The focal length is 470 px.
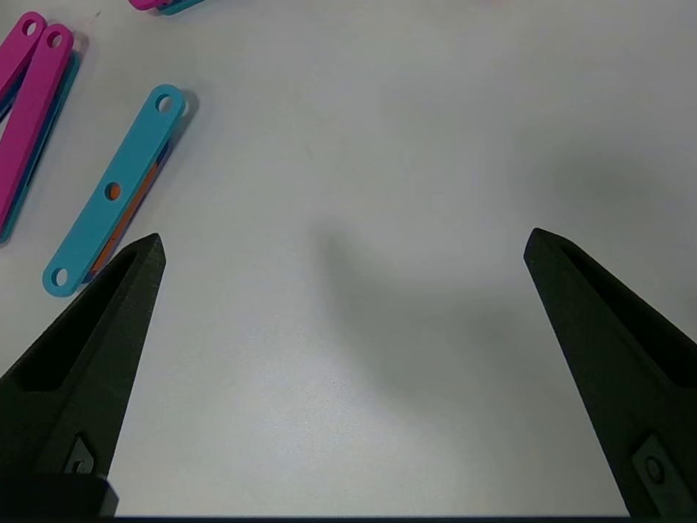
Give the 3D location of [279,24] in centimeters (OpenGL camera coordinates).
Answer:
(-3.5, 11.7, -23.2)

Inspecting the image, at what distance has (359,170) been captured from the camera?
215mm

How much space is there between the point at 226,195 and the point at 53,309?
112 mm

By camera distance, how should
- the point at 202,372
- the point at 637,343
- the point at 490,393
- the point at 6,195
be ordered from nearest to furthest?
1. the point at 637,343
2. the point at 490,393
3. the point at 202,372
4. the point at 6,195

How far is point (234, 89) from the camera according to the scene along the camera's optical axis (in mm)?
232

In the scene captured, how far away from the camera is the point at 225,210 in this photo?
223 millimetres

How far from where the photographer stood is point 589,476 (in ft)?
0.600

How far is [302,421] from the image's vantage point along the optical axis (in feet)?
0.667

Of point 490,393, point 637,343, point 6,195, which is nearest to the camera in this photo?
point 637,343

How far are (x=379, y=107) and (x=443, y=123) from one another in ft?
0.099

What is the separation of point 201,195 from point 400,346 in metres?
0.118

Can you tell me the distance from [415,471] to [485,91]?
16.3 centimetres

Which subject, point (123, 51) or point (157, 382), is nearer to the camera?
point (157, 382)

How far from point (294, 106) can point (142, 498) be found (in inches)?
7.80

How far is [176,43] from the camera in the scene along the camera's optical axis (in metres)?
0.241

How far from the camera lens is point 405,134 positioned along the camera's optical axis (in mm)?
214

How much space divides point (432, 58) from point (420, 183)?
0.190 ft

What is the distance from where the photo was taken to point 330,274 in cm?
21.0

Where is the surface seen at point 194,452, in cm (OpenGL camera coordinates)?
(-7.0, -8.8, -21.0)

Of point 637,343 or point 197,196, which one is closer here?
point 637,343

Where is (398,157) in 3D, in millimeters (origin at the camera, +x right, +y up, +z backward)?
(21, 46, -213)

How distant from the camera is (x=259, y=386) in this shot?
0.684ft
